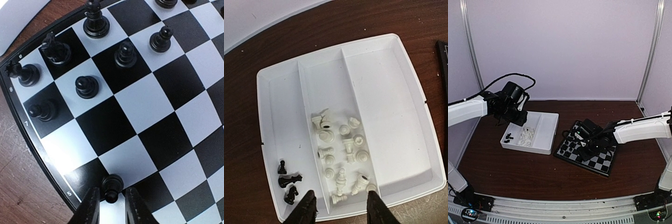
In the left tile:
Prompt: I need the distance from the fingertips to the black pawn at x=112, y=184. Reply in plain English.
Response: The black pawn at x=112, y=184 is 0.9 centimetres away.

